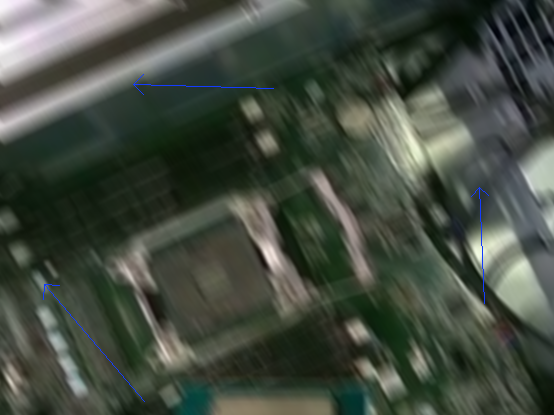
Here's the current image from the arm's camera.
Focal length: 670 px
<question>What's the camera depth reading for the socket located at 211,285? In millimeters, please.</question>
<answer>375 millimeters</answer>
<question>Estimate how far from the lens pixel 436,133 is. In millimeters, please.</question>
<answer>407 millimeters</answer>
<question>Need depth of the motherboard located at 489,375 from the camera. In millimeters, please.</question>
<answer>387 millimeters</answer>
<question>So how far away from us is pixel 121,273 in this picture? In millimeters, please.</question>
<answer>372 millimeters</answer>
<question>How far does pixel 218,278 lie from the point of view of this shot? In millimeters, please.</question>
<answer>375 millimeters</answer>
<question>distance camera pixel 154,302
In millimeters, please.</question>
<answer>372 millimeters</answer>
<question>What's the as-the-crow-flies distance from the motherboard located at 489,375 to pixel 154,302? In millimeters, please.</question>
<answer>196 millimeters</answer>
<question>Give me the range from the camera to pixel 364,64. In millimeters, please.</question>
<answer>391 millimeters</answer>
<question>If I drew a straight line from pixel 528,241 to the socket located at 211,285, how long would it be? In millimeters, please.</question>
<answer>188 millimeters</answer>
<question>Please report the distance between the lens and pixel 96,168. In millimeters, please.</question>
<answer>374 millimeters</answer>
